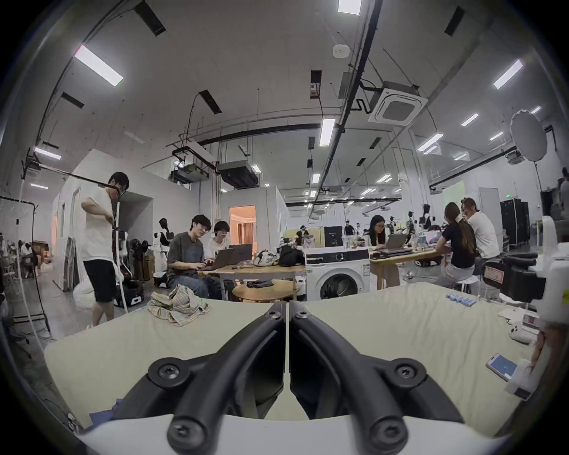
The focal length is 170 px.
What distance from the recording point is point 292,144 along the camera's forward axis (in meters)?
6.843

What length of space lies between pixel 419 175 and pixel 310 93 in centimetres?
499.3

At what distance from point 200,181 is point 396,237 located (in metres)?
6.481

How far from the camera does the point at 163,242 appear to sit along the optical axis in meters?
3.028

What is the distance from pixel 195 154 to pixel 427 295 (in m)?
5.427

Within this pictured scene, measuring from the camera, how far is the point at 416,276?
266.2 cm

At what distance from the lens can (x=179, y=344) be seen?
1.565 ft

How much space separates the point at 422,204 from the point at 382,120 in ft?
13.525

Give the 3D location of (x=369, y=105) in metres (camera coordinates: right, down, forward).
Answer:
(1.746, -2.544, 2.593)

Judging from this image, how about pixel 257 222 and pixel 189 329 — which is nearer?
pixel 189 329

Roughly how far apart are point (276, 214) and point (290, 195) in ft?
7.471

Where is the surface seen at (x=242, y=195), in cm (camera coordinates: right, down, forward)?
(-166.4, -127.9, 649.7)

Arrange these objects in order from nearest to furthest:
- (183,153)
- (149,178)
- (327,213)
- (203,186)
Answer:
(149,178) → (183,153) → (203,186) → (327,213)

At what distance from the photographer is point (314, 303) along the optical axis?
98.2cm

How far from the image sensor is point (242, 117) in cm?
481.6

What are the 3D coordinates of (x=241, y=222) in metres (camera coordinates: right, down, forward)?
(-1.733, -0.244, 6.597)

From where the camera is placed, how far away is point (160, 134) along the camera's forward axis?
4.698 metres

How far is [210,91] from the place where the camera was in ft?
11.432

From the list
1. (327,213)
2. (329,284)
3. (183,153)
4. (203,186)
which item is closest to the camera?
(329,284)

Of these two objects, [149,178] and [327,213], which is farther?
[327,213]

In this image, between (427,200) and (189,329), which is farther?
(427,200)

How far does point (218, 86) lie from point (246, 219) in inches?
191.30

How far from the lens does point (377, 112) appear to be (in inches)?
97.12
